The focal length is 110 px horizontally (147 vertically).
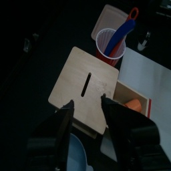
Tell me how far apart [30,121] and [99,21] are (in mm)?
451

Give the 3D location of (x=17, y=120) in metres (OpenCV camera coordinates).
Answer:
(-0.224, 0.084, 0.337)

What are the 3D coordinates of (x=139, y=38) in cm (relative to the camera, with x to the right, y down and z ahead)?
(24.8, -16.5, 47.6)

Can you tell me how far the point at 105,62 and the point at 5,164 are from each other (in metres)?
0.373

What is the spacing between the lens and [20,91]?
0.368 meters

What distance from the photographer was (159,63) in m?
0.467

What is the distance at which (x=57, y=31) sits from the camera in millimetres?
471

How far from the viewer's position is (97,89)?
276mm

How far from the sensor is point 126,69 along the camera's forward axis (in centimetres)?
43.9

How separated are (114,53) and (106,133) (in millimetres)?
208

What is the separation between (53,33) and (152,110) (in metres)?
0.468

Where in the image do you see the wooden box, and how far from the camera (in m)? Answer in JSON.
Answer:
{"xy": [85, 87], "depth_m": 0.279}

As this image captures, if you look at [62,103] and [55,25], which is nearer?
[62,103]

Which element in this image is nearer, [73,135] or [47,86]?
[73,135]

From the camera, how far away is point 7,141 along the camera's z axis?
0.317 metres

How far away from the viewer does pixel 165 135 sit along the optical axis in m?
0.365

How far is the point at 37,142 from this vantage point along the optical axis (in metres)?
0.069
